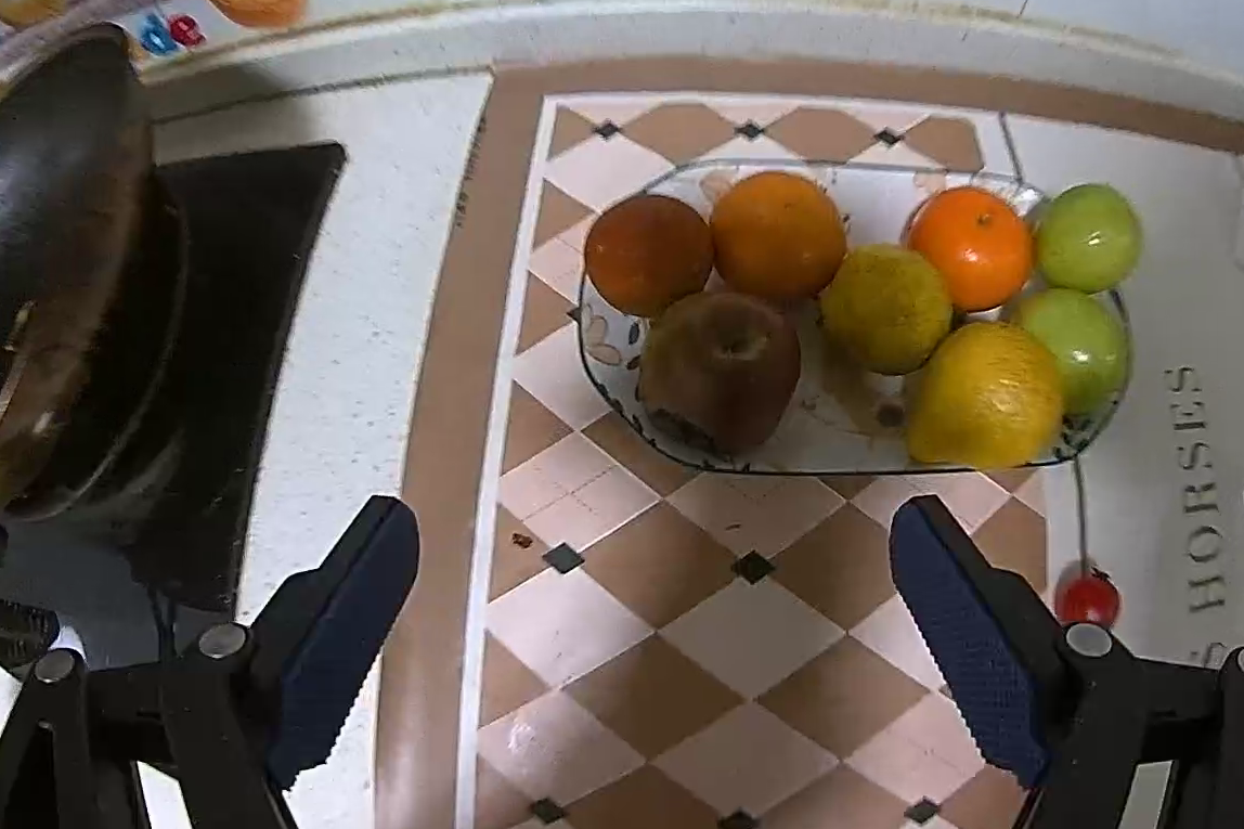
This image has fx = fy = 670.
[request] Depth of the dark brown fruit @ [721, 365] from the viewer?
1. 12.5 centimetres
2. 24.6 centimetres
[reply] 2.
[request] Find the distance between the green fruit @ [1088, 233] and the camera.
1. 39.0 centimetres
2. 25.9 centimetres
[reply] 2.
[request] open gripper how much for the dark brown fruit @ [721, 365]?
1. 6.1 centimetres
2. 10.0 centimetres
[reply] 1.
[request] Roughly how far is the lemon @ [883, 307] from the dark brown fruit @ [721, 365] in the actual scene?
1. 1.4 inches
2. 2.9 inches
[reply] 2.
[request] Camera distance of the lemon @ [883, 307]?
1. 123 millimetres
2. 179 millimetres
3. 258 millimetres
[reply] 3.
